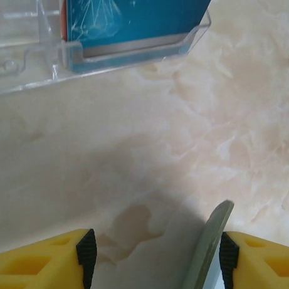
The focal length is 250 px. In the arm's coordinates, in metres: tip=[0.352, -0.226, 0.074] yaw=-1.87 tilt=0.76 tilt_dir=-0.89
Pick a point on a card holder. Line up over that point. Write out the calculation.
Card holder: pixel (28, 62)
Where the gripper would land: (111, 223)
Error right in the picture ≈ -0.050 m
Error up in the picture ≈ 0.089 m
Picture right, in the arm's axes = (cos(yaw), sin(yaw)) = (cos(-1.87), sin(-1.87)) = (-0.295, -0.956)
Picture up, in the arm's axes = (-sin(yaw), cos(yaw)) = (0.956, -0.295)
Move = error right × picture right + error up × picture up = -0.050 × (-0.295, -0.956) + 0.089 × (0.956, -0.295) = (0.100, 0.022) m
Target = tip + move = (0.352, -0.226) + (0.100, 0.022) = (0.452, -0.204) m
Length of the move = √(0.100² + 0.022²) = 0.102 m
Lined up before the move (within 0.02 m)? 0.102 ≥ 0.02, so no
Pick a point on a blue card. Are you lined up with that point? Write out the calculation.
Blue card: pixel (135, 19)
Where the gripper would land: (111, 223)
Error right in the picture ≈ -0.001 m
Error up in the picture ≈ 0.111 m
Picture right, in the arm's axes = (cos(yaw), sin(yaw)) = (cos(-1.87), sin(-1.87)) = (-0.295, -0.956)
Picture up, in the arm's axes = (-sin(yaw), cos(yaw)) = (0.956, -0.295)
Move = error right × picture right + error up × picture up = -0.001 × (-0.295, -0.956) + 0.111 × (0.956, -0.295) = (0.106, -0.032) m
Target = tip + move = (0.352, -0.226) + (0.106, -0.032) = (0.458, -0.258) m
Length of the move = √(0.106² + (-0.032)²) = 0.111 m
Lined up (within 0.02 m)? 0.111 ≥ 0.02, so no
